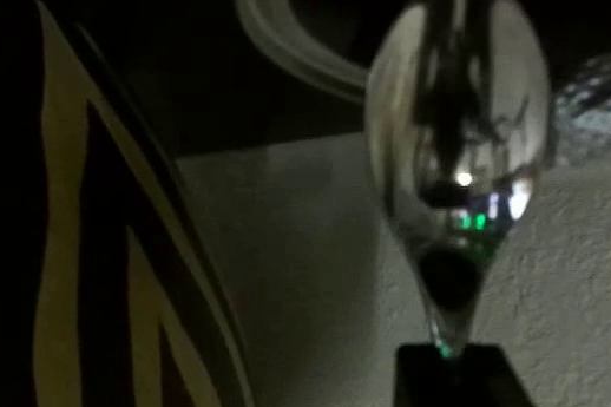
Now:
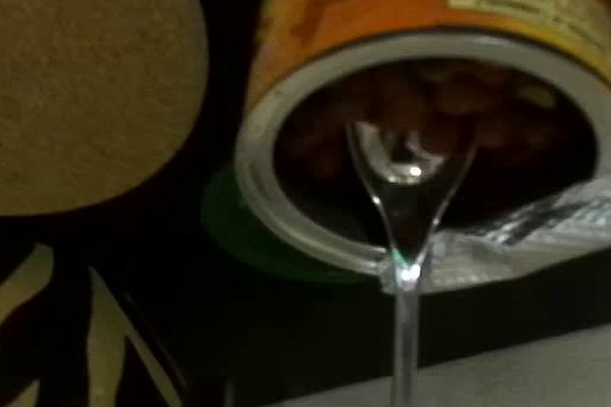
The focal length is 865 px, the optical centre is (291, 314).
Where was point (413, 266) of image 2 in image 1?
moved
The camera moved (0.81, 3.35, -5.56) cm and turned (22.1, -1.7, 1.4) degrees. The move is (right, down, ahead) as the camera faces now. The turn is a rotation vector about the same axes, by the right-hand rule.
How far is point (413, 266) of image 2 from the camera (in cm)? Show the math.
Match in image 1: it moved, so can't triangulate
Depth by eye ≈ 20.8 cm
